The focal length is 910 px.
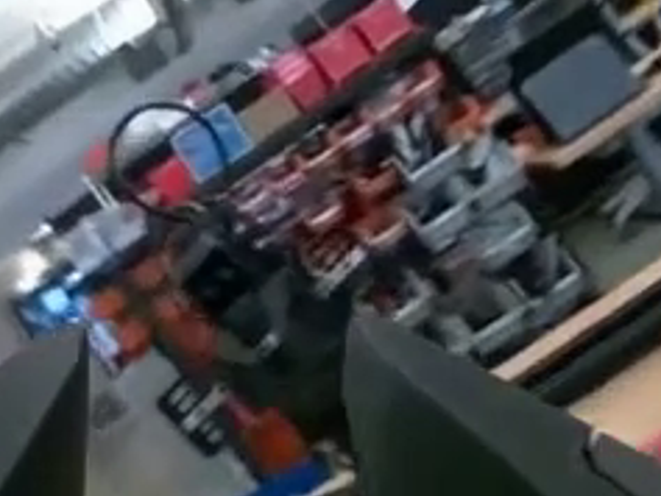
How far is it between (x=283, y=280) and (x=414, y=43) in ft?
6.190

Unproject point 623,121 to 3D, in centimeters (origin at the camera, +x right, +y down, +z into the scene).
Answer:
(70.8, -32.2, 243.6)

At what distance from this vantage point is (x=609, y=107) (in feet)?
8.136

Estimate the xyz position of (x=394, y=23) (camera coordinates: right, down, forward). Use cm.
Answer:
(16.0, -59.9, 245.7)

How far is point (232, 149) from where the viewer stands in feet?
7.880

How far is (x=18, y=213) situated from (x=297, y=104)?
9.884 feet

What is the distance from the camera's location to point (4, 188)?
4915mm

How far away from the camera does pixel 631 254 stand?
3.977 metres

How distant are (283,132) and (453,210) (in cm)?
47.5

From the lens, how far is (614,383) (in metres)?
0.779

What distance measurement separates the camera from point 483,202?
7.857ft

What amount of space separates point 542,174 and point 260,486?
1.251m

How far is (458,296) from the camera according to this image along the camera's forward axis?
8.087ft

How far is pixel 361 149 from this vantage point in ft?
7.997

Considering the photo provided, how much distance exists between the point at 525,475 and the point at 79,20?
5.169m

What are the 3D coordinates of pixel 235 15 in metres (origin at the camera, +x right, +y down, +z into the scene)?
(-0.540, -1.322, 5.056)

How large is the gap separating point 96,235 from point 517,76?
1.391 metres

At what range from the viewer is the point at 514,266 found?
2.451m
